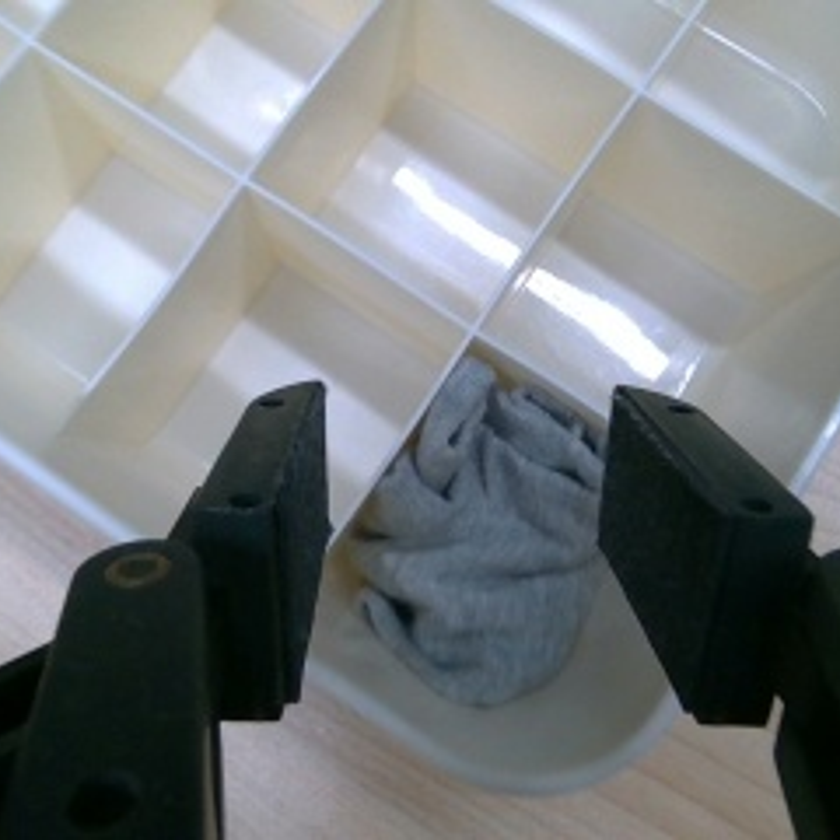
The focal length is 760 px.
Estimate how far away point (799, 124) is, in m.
0.21
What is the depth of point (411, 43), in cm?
19.1
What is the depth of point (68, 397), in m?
0.19
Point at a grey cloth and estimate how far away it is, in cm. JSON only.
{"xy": [484, 544], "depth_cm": 16.6}
